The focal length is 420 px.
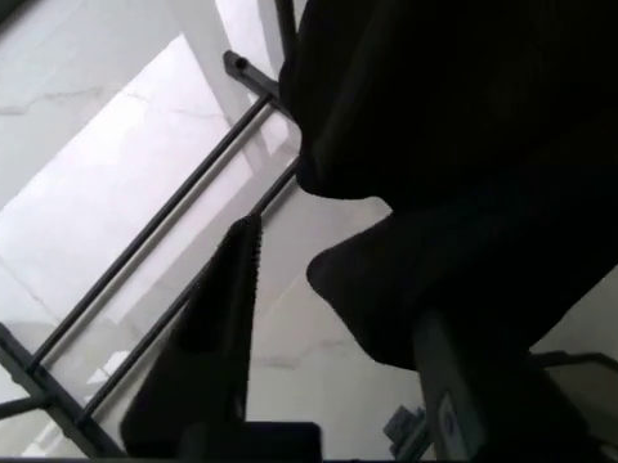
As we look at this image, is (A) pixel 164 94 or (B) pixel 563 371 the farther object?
(A) pixel 164 94

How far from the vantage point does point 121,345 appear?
77.7 cm

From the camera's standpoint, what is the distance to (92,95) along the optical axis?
2.867 feet

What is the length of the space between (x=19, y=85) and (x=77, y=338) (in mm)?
565

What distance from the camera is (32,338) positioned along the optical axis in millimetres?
781

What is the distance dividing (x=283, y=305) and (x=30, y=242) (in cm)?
52.6

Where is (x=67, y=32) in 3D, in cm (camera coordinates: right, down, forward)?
(-53.5, -44.0, 90.2)

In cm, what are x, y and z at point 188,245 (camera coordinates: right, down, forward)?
(-23.6, 2.6, 80.9)

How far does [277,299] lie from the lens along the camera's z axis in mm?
792

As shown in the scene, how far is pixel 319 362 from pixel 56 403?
484mm

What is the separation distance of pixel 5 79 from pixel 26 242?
0.374m

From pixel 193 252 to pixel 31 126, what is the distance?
1.494 ft

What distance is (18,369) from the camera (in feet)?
2.431

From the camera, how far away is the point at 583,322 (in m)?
0.784

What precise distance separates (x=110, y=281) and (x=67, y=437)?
28.2 centimetres

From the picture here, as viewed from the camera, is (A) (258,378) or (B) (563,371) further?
(A) (258,378)

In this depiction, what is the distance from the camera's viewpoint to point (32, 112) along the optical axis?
869 millimetres

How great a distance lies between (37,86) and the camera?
0.880 meters

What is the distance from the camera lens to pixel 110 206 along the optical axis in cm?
82.9

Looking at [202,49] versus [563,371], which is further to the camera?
[202,49]

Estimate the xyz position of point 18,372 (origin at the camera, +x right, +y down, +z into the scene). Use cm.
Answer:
(-53.3, 25.9, 74.0)
